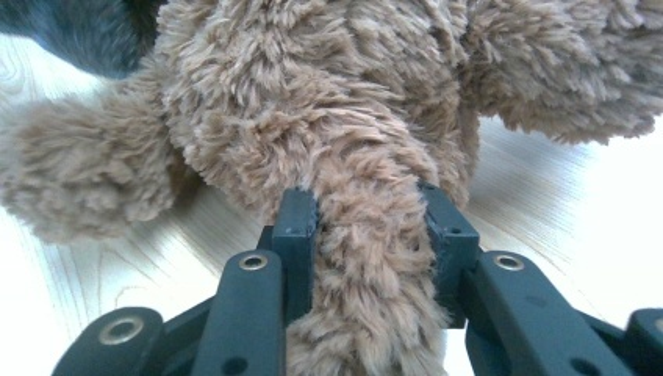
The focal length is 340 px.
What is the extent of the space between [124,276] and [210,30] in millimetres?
117

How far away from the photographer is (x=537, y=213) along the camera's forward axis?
15.9cm

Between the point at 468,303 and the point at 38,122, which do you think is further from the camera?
the point at 38,122

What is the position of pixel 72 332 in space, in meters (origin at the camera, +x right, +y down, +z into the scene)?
(-0.104, 0.058, 0.135)

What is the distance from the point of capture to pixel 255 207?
98 mm

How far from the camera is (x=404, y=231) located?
0.259 feet

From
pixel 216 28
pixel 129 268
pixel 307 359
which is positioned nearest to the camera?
pixel 307 359

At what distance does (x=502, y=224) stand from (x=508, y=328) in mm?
112

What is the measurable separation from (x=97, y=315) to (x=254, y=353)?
0.420 ft

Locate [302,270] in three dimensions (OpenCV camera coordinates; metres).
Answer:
(-0.006, 0.018, 0.073)

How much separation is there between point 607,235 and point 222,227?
6.92 inches

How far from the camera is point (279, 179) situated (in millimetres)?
91

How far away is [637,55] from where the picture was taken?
9.6 cm

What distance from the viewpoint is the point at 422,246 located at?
0.078 meters

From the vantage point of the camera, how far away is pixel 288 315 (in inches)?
3.01

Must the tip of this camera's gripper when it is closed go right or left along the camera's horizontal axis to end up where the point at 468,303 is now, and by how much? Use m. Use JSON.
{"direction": "right", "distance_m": 0.021}

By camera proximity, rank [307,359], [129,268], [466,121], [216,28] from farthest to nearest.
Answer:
1. [129,268]
2. [466,121]
3. [216,28]
4. [307,359]

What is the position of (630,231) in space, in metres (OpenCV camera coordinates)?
(0.132, 0.019, 0.149)

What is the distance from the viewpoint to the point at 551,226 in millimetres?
154

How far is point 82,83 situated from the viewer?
0.286 m

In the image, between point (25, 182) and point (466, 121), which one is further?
point (466, 121)

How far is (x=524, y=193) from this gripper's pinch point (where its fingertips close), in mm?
103

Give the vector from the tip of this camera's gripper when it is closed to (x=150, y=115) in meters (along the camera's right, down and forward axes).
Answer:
(-0.079, -0.035, 0.020)

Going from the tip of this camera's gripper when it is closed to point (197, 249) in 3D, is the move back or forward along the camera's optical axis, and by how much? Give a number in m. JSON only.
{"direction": "forward", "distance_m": 0.047}

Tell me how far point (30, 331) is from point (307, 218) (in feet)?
0.462

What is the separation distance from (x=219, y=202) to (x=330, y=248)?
116 mm

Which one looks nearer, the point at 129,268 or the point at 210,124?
the point at 210,124
